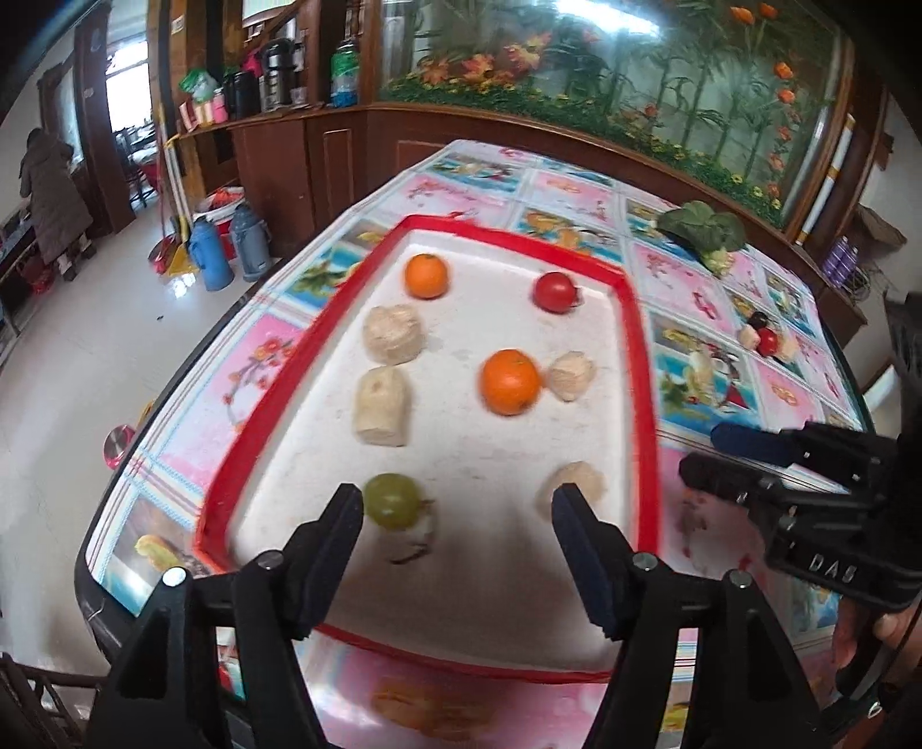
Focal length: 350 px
Any idea how wide the tomato is? Use cm. A rough figure will do. Answer in a sentence.
Answer: I'd put it at 3 cm.
Tell which is farther away: the tomato or the green grape. Tell me briefly.
Answer: The tomato, I'd say.
Say how far the tomato @ (555, 292) is from the leafy green vegetable @ (706, 230). Use cm. A rough figure will do. Tell me briefly.
Answer: Straight line: 33 cm.
